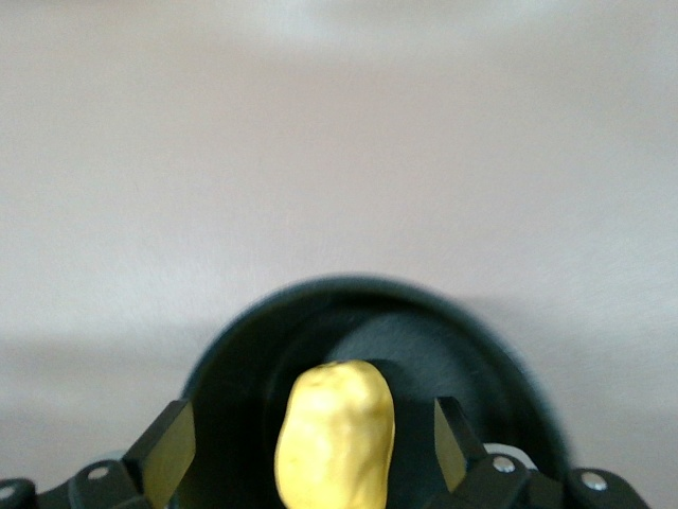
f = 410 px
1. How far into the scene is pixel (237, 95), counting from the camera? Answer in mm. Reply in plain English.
The distance from the camera to pixel (237, 95) is 304 millimeters.
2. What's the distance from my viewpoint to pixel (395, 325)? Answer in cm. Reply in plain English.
Pixel (395, 325) lies at roughly 24.8 centimeters from the camera.
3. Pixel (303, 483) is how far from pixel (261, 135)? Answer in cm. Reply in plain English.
The distance from pixel (261, 135) to pixel (303, 483) is 22.2 centimeters.
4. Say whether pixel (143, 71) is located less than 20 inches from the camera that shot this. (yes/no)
yes
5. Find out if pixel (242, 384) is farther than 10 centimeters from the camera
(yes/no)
yes
